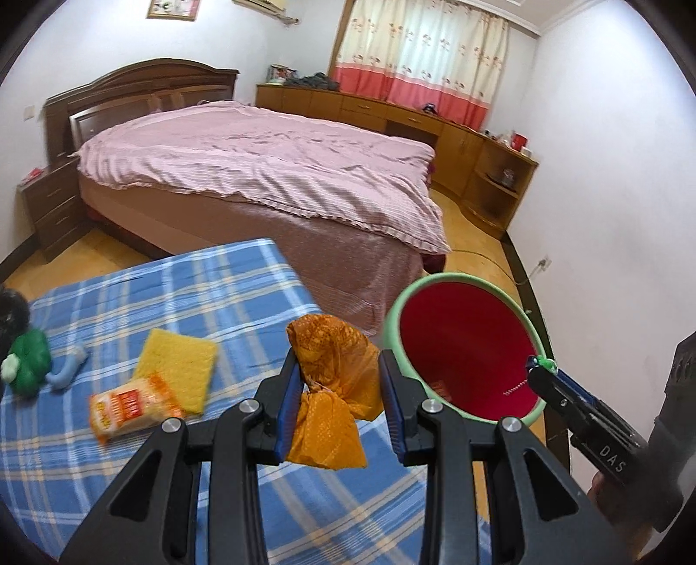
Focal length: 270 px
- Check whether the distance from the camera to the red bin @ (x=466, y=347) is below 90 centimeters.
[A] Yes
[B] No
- A
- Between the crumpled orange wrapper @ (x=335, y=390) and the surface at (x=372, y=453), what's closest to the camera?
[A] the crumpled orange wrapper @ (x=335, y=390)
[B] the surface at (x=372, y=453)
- A
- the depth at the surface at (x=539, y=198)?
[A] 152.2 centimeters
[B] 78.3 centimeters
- A
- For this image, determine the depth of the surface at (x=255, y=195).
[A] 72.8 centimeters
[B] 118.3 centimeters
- A
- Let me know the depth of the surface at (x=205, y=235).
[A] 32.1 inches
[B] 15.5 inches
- A
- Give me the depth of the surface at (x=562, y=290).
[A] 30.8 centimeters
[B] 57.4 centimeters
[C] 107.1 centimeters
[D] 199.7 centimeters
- C
